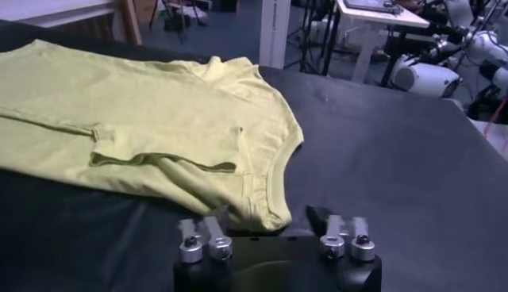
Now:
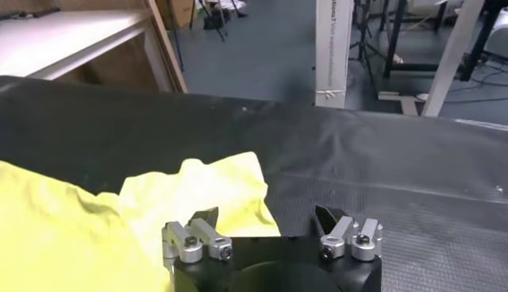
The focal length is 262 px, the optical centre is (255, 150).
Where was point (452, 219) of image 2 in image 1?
[300, 106]
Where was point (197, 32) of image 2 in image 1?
[157, 32]
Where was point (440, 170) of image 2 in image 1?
[302, 92]
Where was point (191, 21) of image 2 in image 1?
[152, 20]
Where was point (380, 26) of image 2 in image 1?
[321, 54]
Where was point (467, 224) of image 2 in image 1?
[306, 108]
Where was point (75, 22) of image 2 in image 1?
out of view
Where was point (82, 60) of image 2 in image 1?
[55, 22]
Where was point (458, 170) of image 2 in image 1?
[311, 92]
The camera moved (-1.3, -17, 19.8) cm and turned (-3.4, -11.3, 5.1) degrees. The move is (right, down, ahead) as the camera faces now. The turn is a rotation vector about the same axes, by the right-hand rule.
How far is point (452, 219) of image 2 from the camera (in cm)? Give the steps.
Same point in image 1: (300, 106)
Lens distortion: small
Without the rotation = (300, 106) rotated by (3.4, 11.3, -5.1) degrees = (351, 80)
Disparity in y = 80 − 219 = -139 px
Pixels from centre = 80 − 150 = -70 px
Depth = (focal length × move down − pixels from centre × move ahead) ÷ disparity = (262 × (-17) − (-70) × 19.8) ÷ (-139) = (-4454 − (-1386)) ÷ (-139) = -3068 ÷ (-139) = 22.1 cm
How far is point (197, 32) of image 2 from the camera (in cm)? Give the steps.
Same point in image 1: (157, 32)
Lens distortion: small
Without the rotation = (157, 32) rotated by (3.4, 11.3, -5.1) degrees = (200, 27)
Disparity in y = 27 − 32 = -5 px, too small to triangulate
Depth by eye ≈ 337.8 cm
